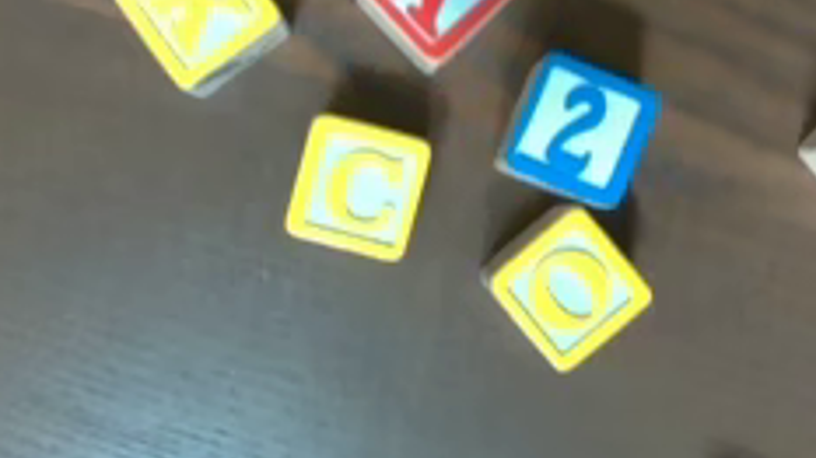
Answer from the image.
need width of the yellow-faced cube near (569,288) The yellow-faced cube near (569,288) measures 3 centimeters across.
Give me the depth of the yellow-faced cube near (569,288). The z-distance from the camera to the yellow-faced cube near (569,288) is 28 centimeters.
